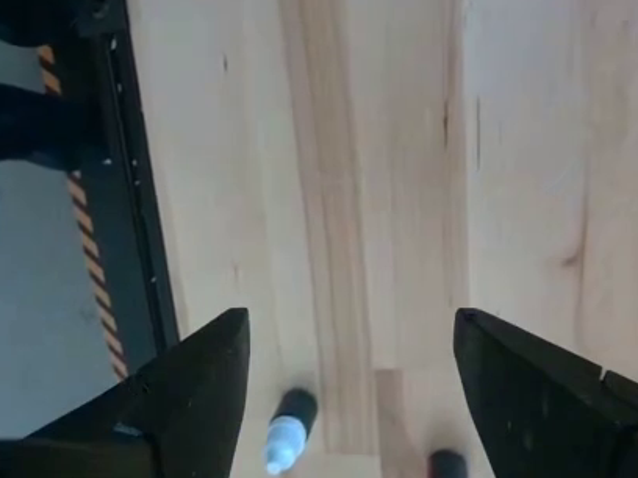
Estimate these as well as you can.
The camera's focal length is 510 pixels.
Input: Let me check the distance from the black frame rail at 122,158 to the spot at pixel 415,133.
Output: Around 13.4 cm.
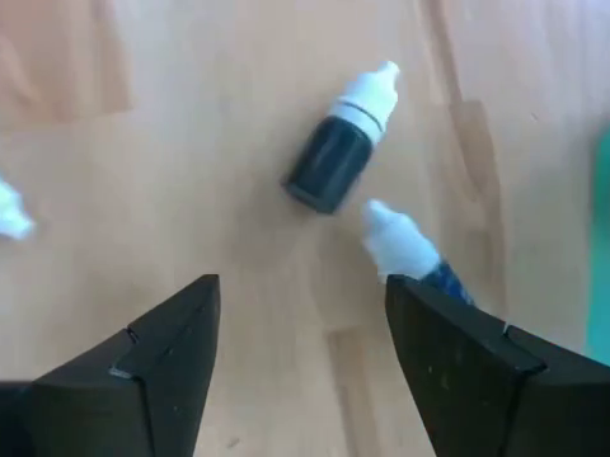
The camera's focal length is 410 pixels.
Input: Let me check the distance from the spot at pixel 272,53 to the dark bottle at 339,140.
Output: Around 3.9 cm.
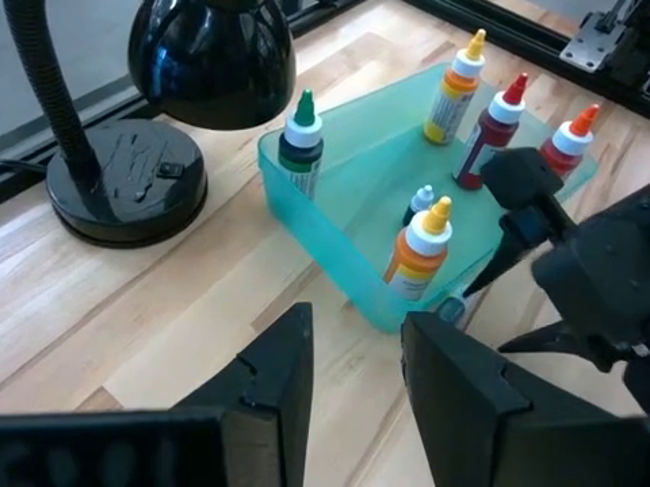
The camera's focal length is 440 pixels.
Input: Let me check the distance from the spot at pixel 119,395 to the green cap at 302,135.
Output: Around 21.9 cm.
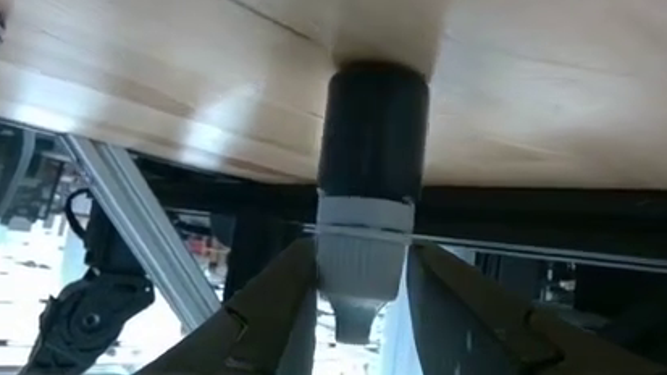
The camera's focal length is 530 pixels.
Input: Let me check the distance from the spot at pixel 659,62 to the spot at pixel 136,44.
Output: Around 9.0 cm.
